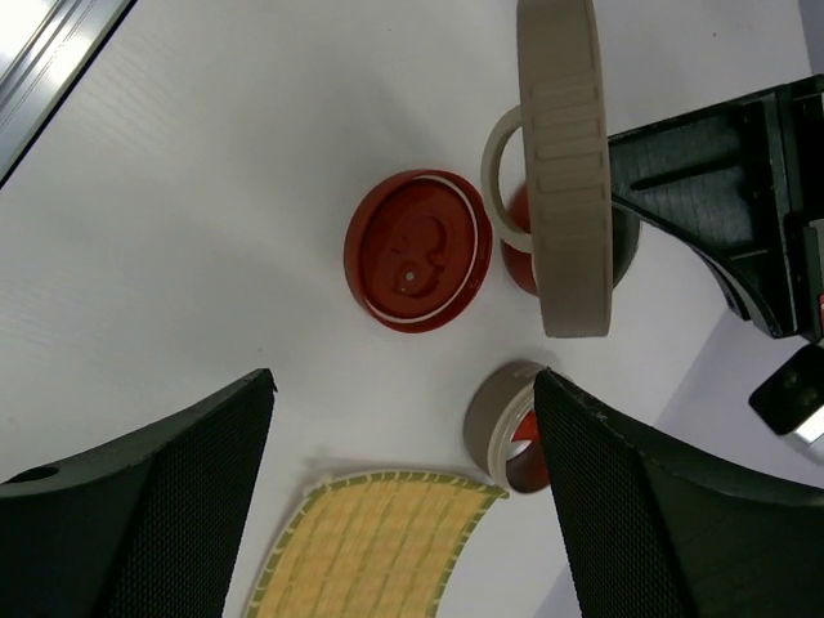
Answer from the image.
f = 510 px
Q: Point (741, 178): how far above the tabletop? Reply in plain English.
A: Relative to the tabletop, the height of point (741, 178) is 199 mm.
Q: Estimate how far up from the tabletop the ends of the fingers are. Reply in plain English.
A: The tool tip's height over the tabletop is 189 mm.
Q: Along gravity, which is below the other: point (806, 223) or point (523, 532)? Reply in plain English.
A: Of point (806, 223) and point (523, 532), point (523, 532) is lower.
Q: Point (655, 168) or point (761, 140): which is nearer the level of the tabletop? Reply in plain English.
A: Of point (655, 168) and point (761, 140), point (655, 168) is lower.
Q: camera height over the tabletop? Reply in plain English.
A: The lens's height over the tabletop is 301 mm.
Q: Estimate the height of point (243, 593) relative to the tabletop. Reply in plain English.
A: Measured up from the tabletop, point (243, 593) is at 0 mm.
